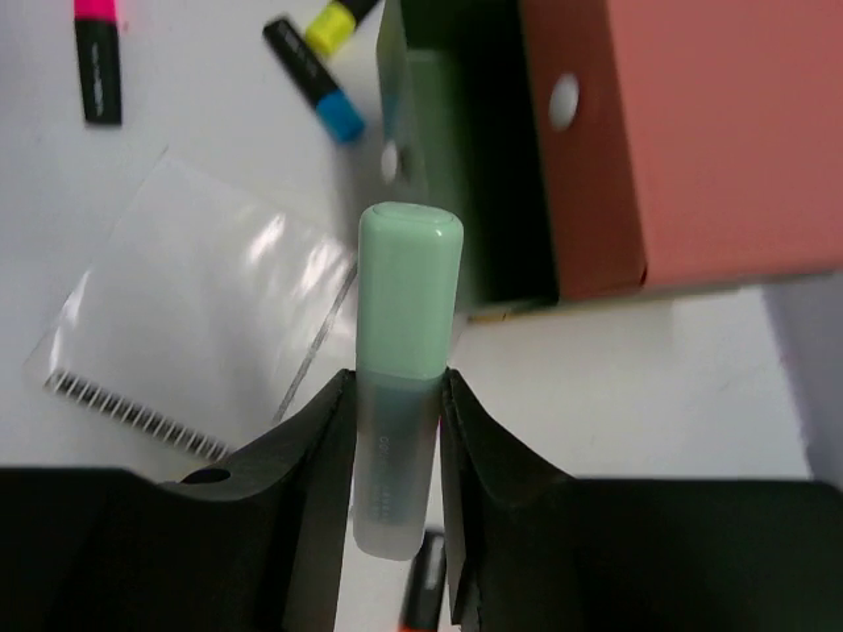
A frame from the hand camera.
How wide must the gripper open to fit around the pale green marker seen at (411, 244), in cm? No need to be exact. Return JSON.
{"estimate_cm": 2}
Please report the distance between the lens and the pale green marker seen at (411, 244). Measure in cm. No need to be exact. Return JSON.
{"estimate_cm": 12}
